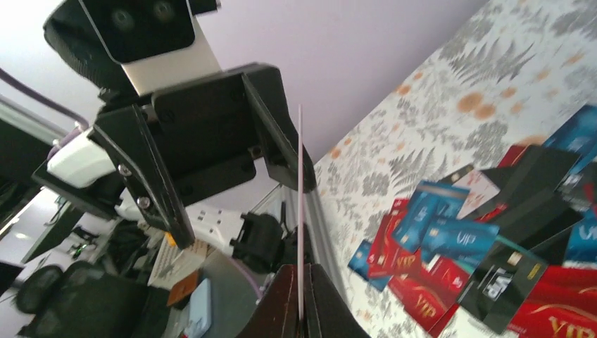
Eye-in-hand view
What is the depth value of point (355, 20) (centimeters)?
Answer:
Maybe 62.6 cm.
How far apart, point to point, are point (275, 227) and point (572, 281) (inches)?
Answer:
Somewhere around 14.6 in.
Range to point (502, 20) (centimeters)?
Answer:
Estimated at 53.9 cm.
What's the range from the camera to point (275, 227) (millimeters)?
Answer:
Approximately 505 mm.
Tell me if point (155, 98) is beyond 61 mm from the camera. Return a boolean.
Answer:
True
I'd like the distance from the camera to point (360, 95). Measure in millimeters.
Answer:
The depth is 716 mm.
